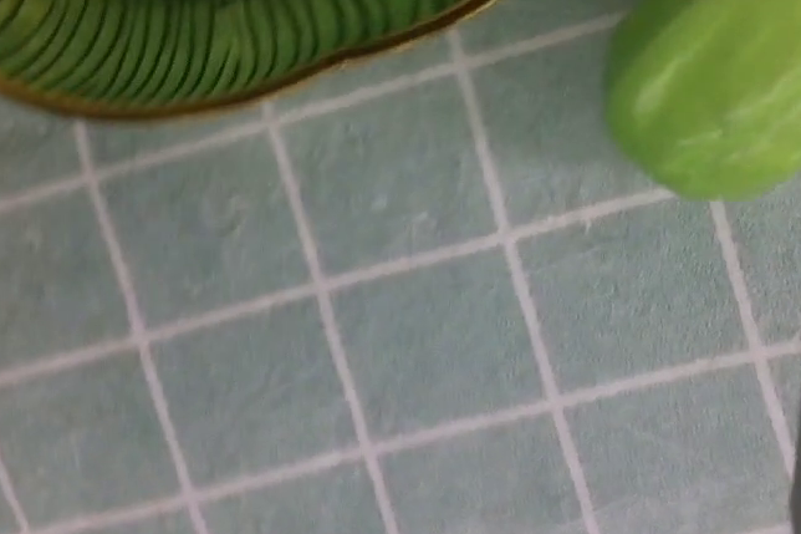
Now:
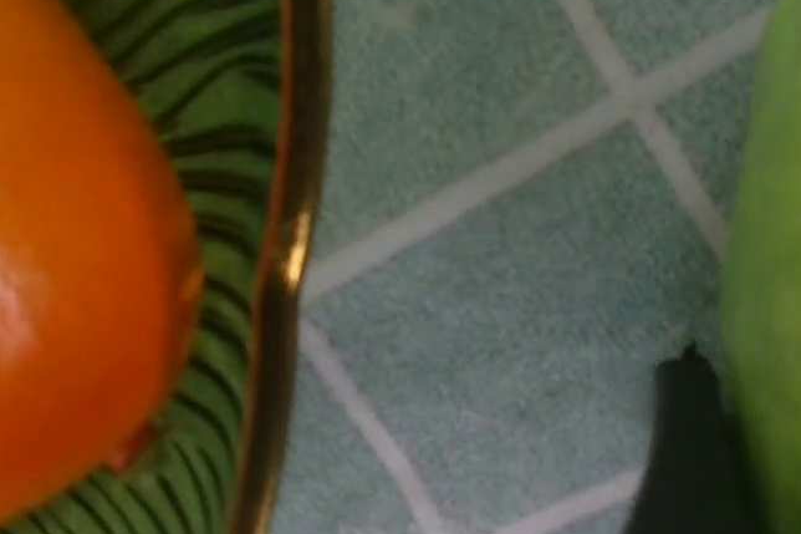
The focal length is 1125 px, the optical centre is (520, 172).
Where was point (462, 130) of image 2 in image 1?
out of view
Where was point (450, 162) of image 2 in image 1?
out of view
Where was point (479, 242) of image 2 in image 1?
out of view
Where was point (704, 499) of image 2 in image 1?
on the gripper
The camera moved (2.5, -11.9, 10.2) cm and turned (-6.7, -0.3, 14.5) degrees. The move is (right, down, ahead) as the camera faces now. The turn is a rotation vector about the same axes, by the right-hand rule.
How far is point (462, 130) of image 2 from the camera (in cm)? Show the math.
Match in image 1: out of view, so can't triangulate
Depth by eye ≈ 12.5 cm
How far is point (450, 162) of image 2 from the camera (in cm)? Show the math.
Match in image 1: out of view, so can't triangulate
Depth by eye ≈ 12.6 cm
